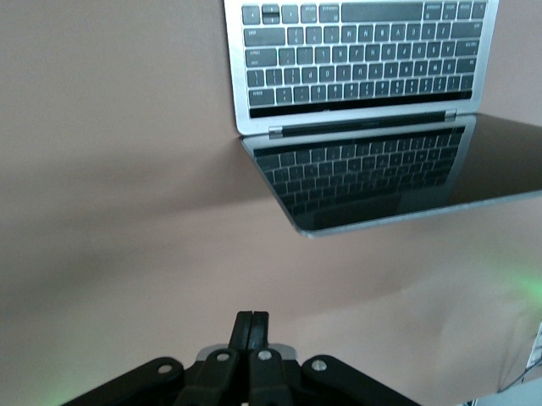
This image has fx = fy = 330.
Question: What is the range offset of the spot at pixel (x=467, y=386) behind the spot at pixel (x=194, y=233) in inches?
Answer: 10.4 inches.

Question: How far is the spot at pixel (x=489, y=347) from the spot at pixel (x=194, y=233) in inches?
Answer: 23.3 inches.

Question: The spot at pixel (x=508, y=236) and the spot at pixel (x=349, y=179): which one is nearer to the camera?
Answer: The spot at pixel (x=349, y=179).

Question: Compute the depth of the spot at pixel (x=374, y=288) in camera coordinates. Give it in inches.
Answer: 18.8 inches.

